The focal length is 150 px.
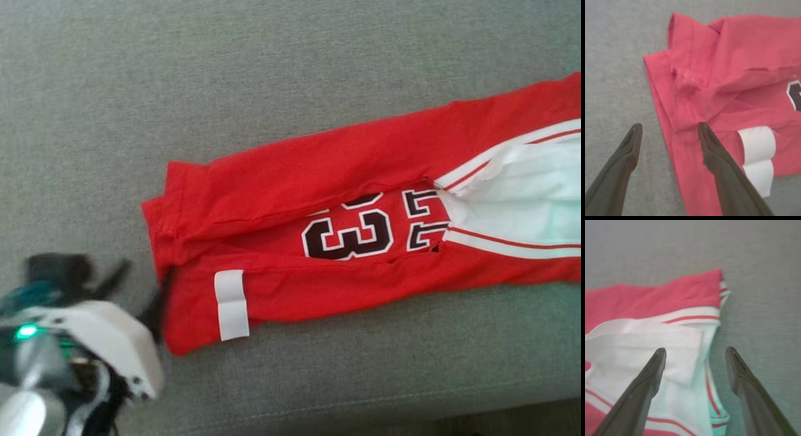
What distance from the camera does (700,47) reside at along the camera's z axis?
12.7cm

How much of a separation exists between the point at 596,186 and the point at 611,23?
0.131 metres

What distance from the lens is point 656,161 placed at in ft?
0.366

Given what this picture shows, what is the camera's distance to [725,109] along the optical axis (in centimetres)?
12.7

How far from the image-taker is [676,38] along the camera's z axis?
121mm

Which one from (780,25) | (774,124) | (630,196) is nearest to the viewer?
(630,196)

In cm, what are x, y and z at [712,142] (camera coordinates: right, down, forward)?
(1.1, 2.0, 8.8)

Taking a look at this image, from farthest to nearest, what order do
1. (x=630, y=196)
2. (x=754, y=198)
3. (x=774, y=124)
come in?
(x=774, y=124)
(x=630, y=196)
(x=754, y=198)

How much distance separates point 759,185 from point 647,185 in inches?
3.50

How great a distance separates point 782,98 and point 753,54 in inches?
2.27

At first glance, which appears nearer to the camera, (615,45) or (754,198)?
(754,198)

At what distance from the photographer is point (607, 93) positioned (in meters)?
0.106

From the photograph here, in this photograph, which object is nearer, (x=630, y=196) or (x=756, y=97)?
(x=630, y=196)

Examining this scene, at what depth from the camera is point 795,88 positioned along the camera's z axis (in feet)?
0.572

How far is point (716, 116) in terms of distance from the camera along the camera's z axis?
12.2 centimetres

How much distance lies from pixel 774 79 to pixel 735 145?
0.220 feet

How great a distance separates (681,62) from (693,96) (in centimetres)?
3.0

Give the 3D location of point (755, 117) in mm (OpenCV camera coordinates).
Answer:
(51, 8, 131)

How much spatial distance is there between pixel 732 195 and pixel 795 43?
173 mm

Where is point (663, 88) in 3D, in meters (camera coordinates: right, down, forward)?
(-0.024, -0.016, 0.117)

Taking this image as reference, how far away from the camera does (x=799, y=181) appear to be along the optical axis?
175 mm

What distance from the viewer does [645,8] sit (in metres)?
0.138

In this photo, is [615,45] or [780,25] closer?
[615,45]
